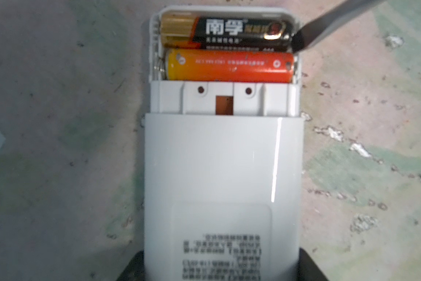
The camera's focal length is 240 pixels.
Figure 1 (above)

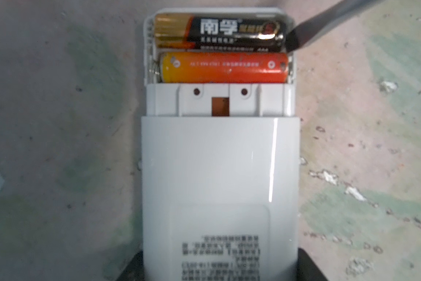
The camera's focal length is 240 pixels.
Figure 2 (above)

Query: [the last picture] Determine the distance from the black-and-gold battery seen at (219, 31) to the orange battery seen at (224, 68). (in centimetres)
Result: Estimated: 1.2 centimetres.
